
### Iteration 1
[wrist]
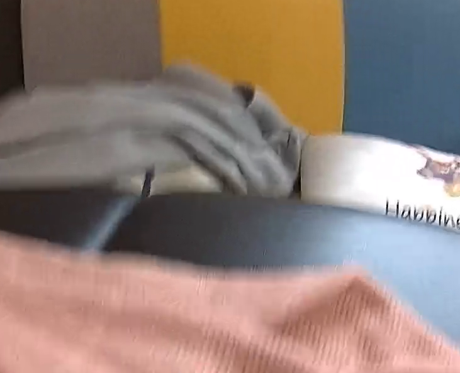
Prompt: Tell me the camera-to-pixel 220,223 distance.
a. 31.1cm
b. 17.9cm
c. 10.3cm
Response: a

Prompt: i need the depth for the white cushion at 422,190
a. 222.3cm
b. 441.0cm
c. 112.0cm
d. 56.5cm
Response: d

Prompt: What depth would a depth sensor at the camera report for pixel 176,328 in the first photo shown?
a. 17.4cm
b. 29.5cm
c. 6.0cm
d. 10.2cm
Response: a

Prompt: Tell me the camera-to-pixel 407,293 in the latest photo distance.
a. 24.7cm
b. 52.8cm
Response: a


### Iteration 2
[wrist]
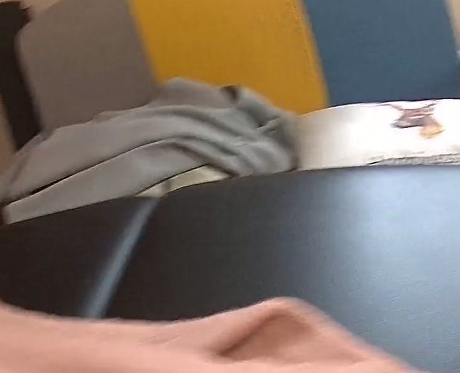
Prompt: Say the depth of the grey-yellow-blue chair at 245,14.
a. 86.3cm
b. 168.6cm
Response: a


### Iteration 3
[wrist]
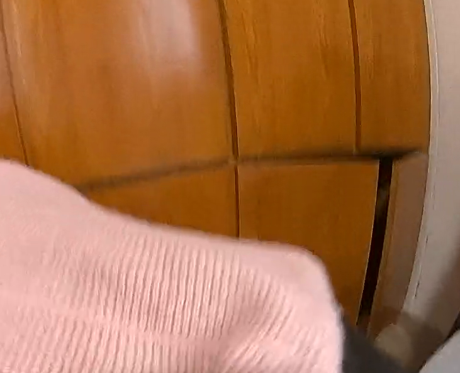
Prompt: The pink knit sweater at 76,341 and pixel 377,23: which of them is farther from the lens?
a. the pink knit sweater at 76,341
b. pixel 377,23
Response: b

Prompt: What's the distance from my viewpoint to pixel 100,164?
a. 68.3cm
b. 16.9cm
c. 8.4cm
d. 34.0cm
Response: a

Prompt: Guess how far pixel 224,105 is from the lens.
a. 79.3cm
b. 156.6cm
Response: a

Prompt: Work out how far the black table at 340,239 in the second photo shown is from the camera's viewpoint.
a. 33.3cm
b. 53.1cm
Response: a

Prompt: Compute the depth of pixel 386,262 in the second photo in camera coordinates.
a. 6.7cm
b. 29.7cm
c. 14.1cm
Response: b

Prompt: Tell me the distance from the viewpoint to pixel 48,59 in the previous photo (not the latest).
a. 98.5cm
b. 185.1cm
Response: a

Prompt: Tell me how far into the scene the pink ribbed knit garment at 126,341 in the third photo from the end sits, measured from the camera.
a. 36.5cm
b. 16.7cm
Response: b

